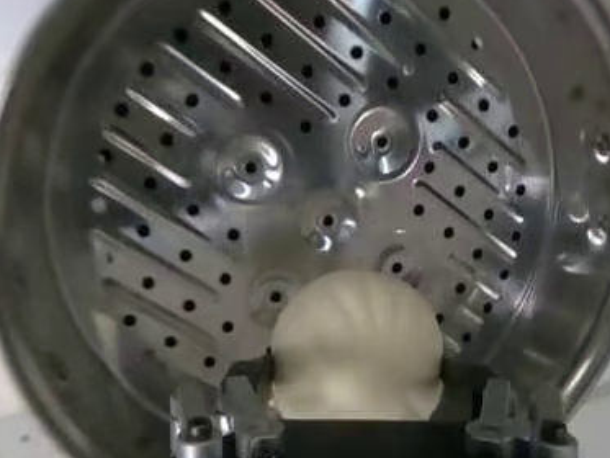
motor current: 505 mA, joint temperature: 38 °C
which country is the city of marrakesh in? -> marrakesh is in morocco.
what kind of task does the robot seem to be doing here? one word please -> grasping
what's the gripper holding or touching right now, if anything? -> it seems to have a round, pale, bun-like thing between its jaws.
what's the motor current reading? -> it's 505 mA
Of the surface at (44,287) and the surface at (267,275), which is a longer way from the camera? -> The surface at (267,275)
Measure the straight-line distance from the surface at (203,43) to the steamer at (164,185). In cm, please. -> About 7.2 cm
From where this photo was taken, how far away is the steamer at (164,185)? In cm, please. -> About 27.9 cm
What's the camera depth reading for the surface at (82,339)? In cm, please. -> About 27.1 cm
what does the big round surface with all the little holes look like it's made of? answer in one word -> metal
